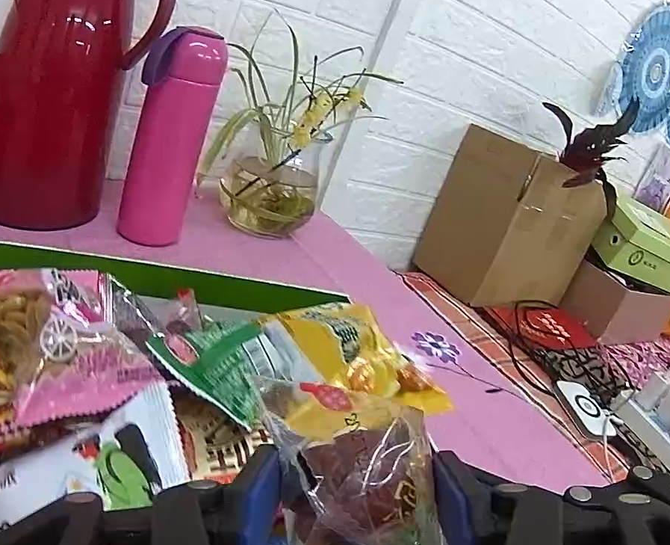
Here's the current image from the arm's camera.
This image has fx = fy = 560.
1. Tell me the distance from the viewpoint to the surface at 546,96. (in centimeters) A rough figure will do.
Approximately 88 centimeters.
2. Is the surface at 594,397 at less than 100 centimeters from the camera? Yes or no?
yes
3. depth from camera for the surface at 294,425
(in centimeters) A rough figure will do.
Roughly 14 centimeters from the viewpoint.
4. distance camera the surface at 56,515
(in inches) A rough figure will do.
It's about 3 inches away.
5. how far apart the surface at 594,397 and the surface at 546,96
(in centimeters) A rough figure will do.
Roughly 51 centimeters in a straight line.
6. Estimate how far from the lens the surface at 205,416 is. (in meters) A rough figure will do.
Roughly 0.24 meters.
